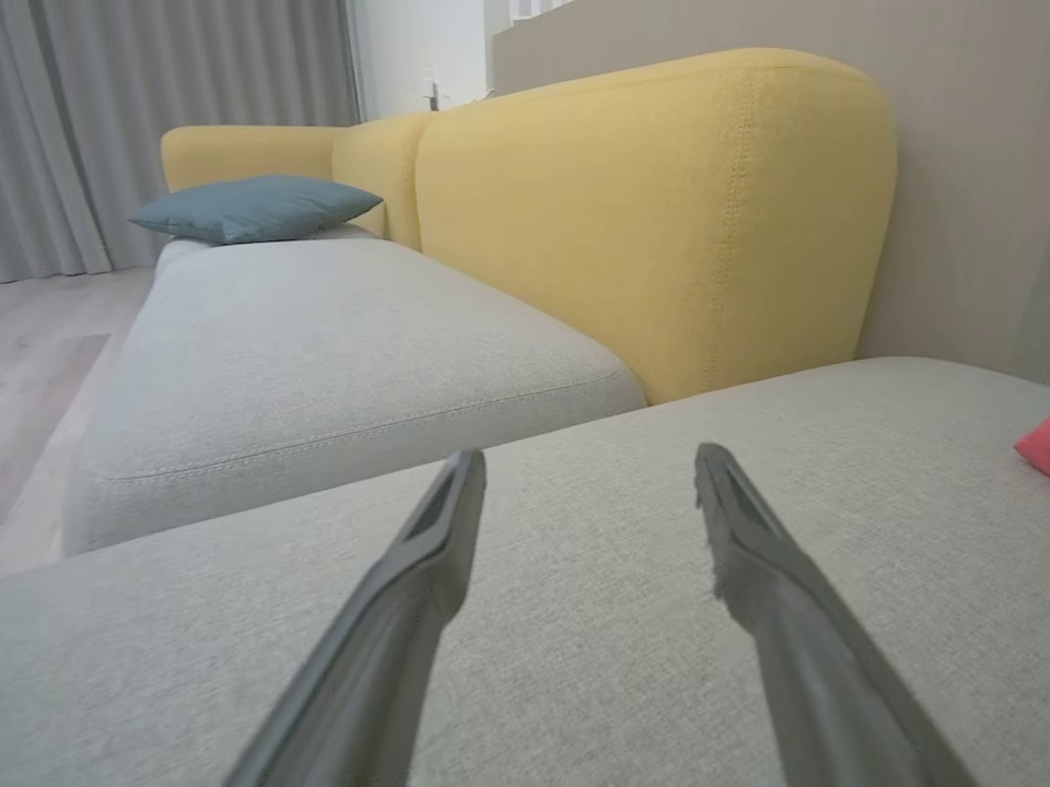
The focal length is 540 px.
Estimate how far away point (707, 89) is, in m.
0.556
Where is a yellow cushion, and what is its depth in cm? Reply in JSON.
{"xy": [656, 195], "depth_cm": 61.2}
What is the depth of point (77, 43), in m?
2.346
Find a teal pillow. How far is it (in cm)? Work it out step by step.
Location: (272, 206)
Opposite edges: (131, 218), (382, 200)
Apparent size = √((382 - 131)² + (218 - 200)²) = 252 px
Real size ≈ 65.9 cm
Distance = focal length · real size / apparent size = 540 · 65.9 / 252 = 141.2 cm
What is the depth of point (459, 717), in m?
0.176
